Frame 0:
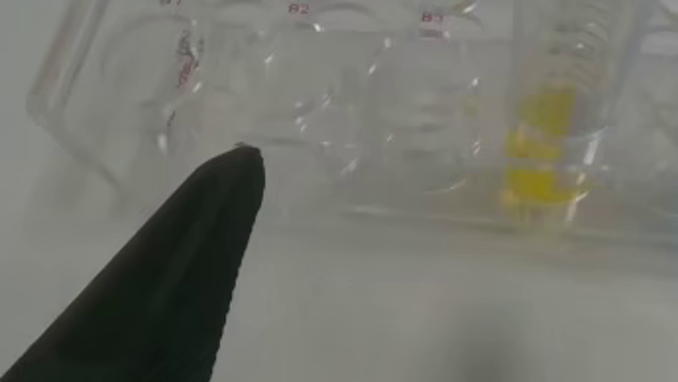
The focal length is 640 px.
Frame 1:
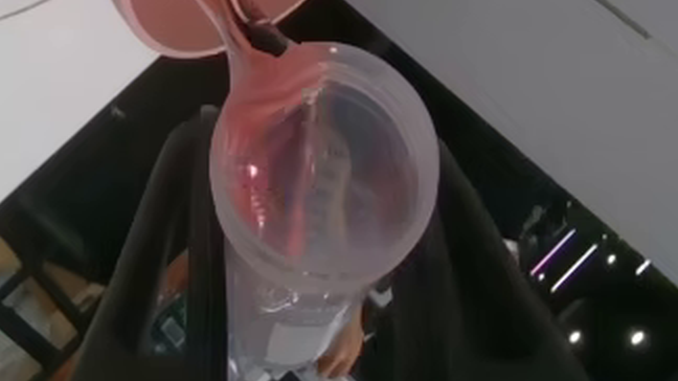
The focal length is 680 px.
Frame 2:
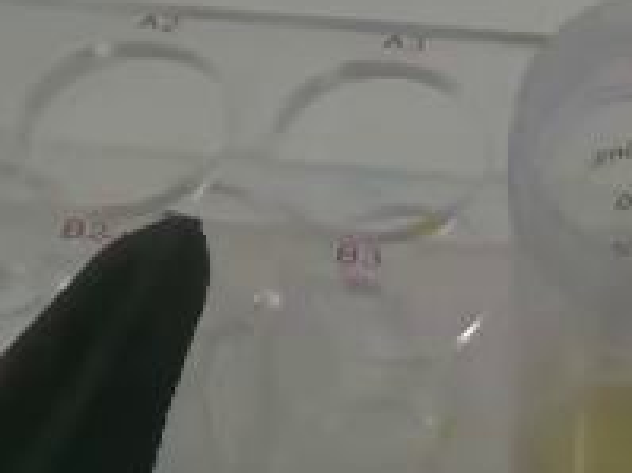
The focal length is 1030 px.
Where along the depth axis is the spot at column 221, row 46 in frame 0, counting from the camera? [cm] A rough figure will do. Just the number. 26
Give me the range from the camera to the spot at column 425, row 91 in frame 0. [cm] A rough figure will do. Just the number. 22
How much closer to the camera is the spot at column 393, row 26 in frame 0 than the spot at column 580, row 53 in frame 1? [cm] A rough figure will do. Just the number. 24
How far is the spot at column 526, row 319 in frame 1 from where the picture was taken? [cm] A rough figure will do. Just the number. 9
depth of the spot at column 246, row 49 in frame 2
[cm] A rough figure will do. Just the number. 26
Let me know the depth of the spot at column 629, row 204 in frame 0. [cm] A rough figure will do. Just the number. 21
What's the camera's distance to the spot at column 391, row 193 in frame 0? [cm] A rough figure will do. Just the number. 23
